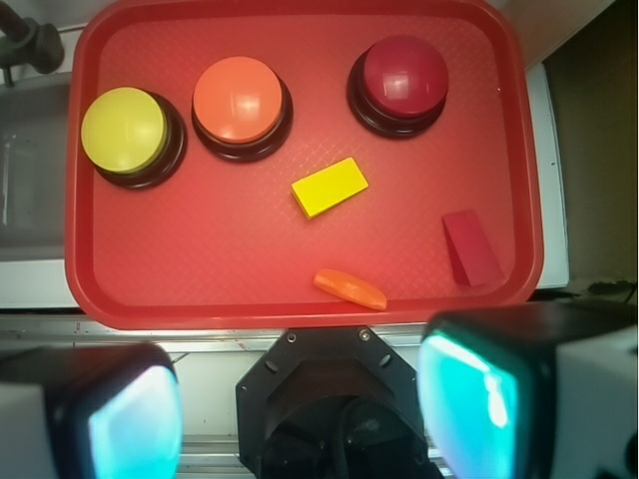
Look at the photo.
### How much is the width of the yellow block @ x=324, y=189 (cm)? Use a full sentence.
The true width of the yellow block @ x=324, y=189 is 3.0 centimeters.

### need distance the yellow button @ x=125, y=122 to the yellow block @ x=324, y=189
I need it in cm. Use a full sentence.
The straight-line distance between the yellow button @ x=125, y=122 and the yellow block @ x=324, y=189 is 16.8 centimeters.

